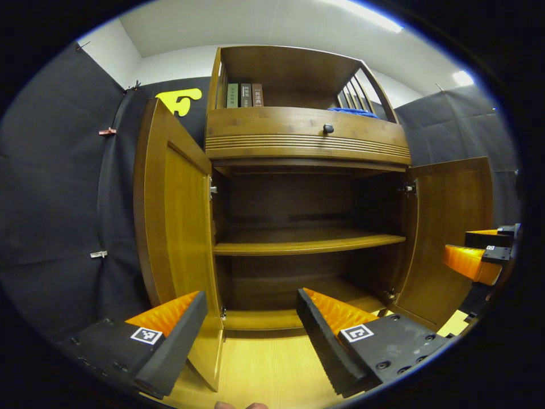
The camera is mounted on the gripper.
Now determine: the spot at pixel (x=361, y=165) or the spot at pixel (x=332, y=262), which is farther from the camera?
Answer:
The spot at pixel (x=332, y=262) is further away.
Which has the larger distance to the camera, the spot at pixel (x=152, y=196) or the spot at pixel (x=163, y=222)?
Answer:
The farther one is the spot at pixel (x=163, y=222).
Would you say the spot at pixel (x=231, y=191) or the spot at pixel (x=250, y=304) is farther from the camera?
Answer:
The spot at pixel (x=231, y=191) lies farther out.
